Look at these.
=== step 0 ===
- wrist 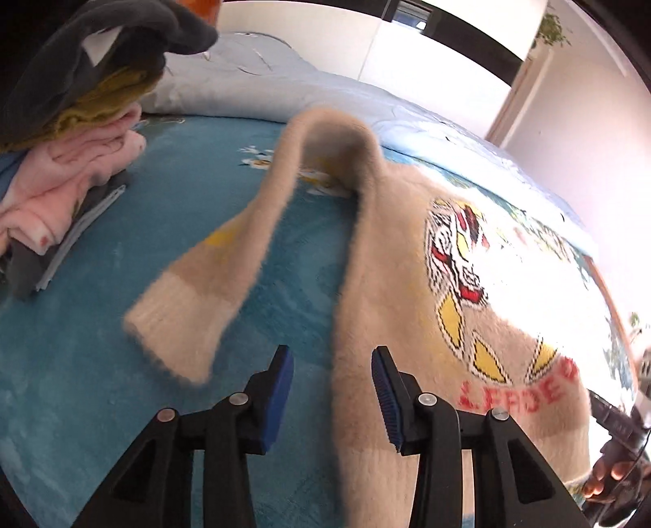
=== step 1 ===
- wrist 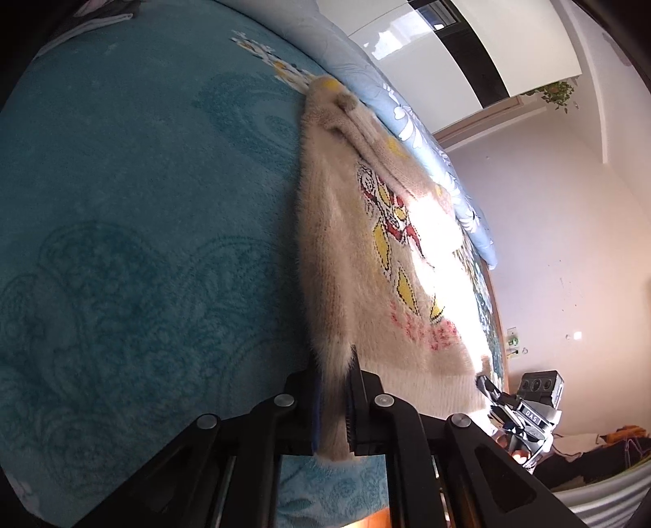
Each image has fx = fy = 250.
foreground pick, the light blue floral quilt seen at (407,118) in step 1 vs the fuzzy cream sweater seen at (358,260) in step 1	fuzzy cream sweater
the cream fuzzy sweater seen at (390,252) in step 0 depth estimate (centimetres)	21.0
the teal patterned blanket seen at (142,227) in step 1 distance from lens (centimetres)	9.3
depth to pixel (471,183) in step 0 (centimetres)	48.1
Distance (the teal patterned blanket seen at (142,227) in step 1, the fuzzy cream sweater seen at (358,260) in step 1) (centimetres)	14.1
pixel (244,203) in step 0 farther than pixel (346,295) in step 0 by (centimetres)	5.3
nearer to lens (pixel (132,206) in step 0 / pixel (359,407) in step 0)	pixel (359,407) in step 0
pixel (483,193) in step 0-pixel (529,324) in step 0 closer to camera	pixel (529,324) in step 0
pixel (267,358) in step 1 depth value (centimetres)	12.4
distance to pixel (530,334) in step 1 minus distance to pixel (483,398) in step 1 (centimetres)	121.9
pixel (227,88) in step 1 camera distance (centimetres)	16.3
